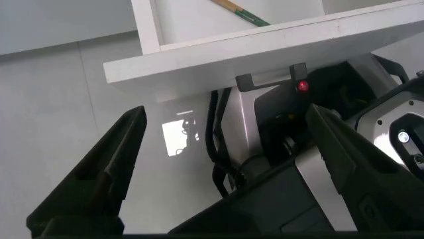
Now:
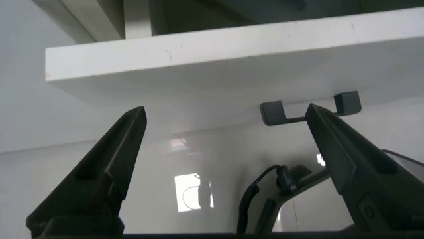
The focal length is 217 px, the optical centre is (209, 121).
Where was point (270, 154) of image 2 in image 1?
hidden
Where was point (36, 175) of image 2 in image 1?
[35, 76]
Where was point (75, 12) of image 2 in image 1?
out of view
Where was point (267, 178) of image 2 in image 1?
hidden
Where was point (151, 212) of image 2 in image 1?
[144, 100]
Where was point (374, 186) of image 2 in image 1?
on the gripper
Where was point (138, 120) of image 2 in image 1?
on the gripper
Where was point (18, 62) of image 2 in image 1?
out of view
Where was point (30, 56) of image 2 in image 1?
out of view
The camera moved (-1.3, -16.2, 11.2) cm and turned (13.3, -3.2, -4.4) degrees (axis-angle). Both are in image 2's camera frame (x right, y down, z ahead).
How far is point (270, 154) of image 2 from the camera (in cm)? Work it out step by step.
In image 1: hidden, so can't triangulate
Depth by eye ≈ 58.8 cm
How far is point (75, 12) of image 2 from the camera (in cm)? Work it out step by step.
In image 1: out of view, so can't triangulate
Depth by eye ≈ 12.3 cm
